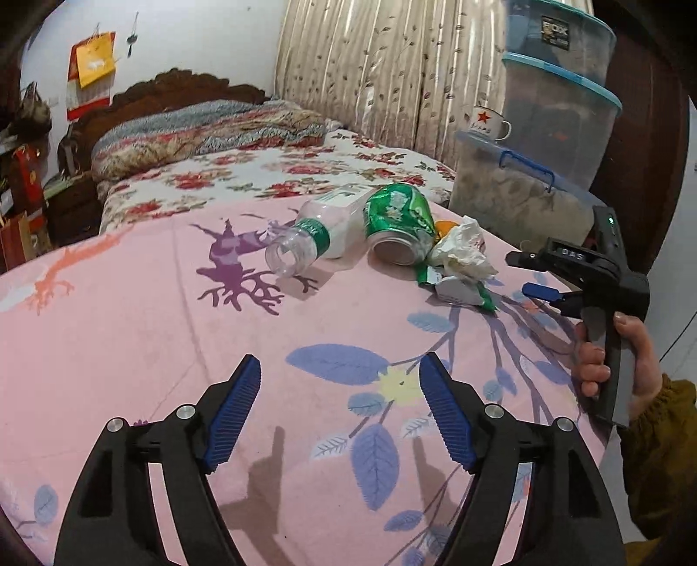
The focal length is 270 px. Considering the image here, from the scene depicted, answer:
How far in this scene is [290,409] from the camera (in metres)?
0.155

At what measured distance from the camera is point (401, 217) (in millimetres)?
294

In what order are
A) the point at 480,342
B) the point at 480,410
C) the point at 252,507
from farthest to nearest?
the point at 480,342 → the point at 252,507 → the point at 480,410

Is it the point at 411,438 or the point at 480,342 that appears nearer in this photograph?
the point at 411,438

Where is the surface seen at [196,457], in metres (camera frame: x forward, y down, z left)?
(0.053, 0.044, 0.038)

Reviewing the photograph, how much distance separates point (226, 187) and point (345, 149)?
87.5 cm

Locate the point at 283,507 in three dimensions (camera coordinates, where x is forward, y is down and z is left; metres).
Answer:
(0.104, 0.113, 0.030)

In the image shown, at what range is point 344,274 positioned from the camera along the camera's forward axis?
0.281 m

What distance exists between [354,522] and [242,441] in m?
0.079

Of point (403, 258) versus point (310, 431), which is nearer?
point (310, 431)

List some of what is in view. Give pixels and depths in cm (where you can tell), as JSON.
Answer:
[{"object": "clear plastic bottle", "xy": [318, 240]}, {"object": "crushed green can", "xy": [399, 227], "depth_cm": 27.3}, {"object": "pink leaf-print cloth", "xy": [131, 340], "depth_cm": 16.8}, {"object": "white mug", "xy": [486, 124], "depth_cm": 52.9}, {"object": "green wrapper", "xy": [462, 294], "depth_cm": 25.9}]

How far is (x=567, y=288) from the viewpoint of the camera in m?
0.334

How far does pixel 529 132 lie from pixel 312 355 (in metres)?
0.773

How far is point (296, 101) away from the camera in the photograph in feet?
5.846

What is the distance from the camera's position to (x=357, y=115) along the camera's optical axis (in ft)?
4.933

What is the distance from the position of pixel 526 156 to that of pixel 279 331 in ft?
2.501

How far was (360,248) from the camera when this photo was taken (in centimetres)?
33.0

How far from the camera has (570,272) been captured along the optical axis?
0.190m
